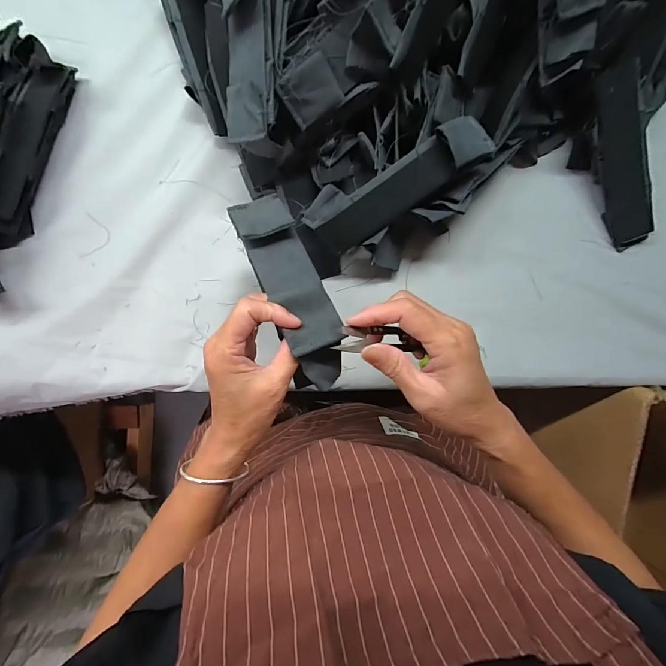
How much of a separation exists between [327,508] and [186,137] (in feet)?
1.445

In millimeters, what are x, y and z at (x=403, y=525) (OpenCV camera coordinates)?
(45, 123, 217)

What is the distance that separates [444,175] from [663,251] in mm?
565

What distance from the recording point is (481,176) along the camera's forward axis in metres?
0.374

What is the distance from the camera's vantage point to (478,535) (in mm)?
206

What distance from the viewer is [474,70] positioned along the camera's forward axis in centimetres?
35.4

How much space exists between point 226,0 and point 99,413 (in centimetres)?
102.8

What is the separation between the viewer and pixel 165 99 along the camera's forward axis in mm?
413

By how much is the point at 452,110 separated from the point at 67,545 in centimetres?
141.0

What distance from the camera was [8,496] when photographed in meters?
0.630

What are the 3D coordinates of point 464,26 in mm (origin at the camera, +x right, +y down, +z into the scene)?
(128, -299, 339)

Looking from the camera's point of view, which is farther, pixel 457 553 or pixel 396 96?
pixel 396 96

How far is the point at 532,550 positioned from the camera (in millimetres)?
207

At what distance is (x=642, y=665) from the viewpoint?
151 millimetres

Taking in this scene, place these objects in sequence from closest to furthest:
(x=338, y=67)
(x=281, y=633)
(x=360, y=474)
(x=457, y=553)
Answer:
(x=281, y=633) → (x=457, y=553) → (x=360, y=474) → (x=338, y=67)

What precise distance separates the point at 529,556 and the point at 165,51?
0.612 metres

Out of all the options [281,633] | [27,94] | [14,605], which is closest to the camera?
[281,633]

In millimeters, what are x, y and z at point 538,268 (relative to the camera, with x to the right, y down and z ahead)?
(255, -80, 431)

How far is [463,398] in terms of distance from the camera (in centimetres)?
23.3

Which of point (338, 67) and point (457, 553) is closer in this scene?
point (457, 553)

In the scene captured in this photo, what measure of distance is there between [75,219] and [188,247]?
0.142 meters

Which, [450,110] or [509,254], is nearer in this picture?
[450,110]

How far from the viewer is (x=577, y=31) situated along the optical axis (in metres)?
0.322
